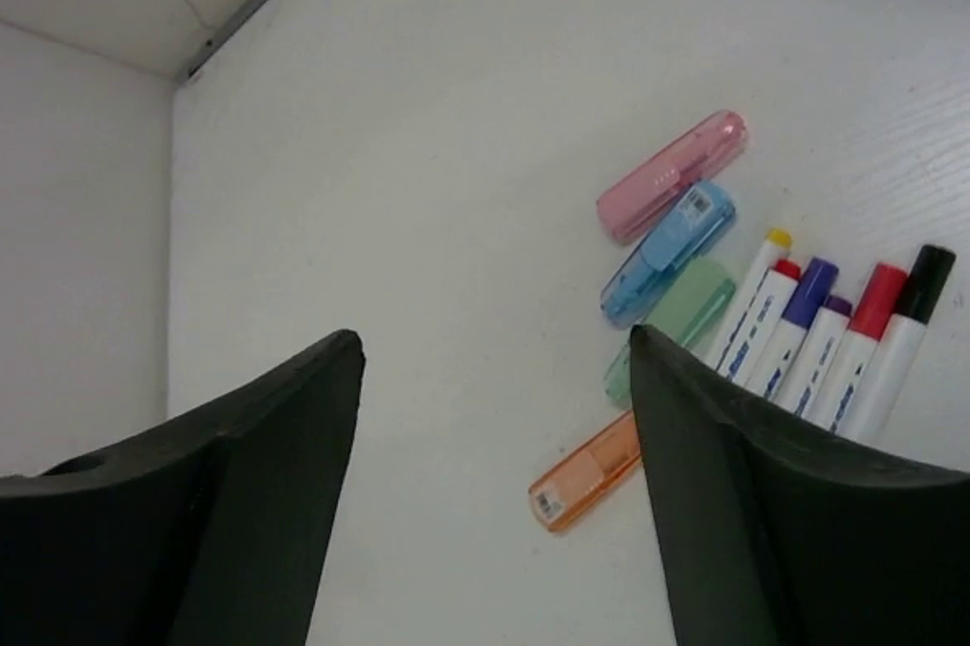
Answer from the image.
The pink highlighter at (637, 202) — how far ahead of the fingertips along the approach axis? Say it as you would aloud.
six inches
In which direction and by how much should the end effector translate sideways to align with the green highlighter at (696, 300)? Say it as you would aloud.
right by three inches
Is the orange highlighter at (593, 469) left or right of the robot hand?
right
how much further does the gripper need to advance to be level with the green highlighter at (696, 300)
Say it as you would aloud.
four inches
Am I to the right of the pink highlighter at (637, 202), meaning I should slide left?
no
Give me the depth of the orange highlighter at (593, 469). Say it as you would aloud.
thirteen inches
